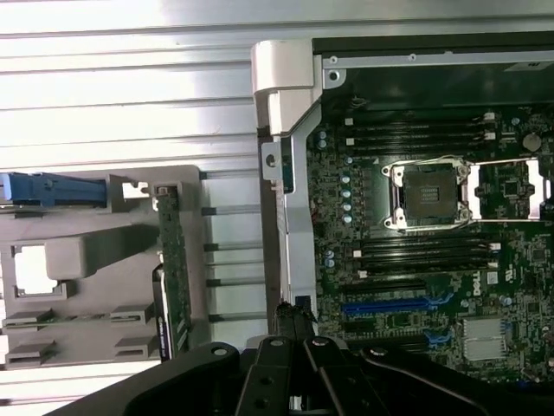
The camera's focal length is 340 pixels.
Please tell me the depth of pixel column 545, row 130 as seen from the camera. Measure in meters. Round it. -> I'd say 0.37 meters.
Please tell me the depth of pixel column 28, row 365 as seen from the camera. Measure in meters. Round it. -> I'd say 0.35 meters.
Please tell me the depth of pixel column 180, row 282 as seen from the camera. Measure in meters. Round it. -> I'd say 0.33 meters.
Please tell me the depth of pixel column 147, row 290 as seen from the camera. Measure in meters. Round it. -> I'd say 0.37 meters.
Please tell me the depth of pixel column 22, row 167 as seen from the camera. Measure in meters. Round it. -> I'd say 0.37 meters.
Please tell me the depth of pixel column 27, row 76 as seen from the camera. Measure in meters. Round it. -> I'd say 0.37 meters.
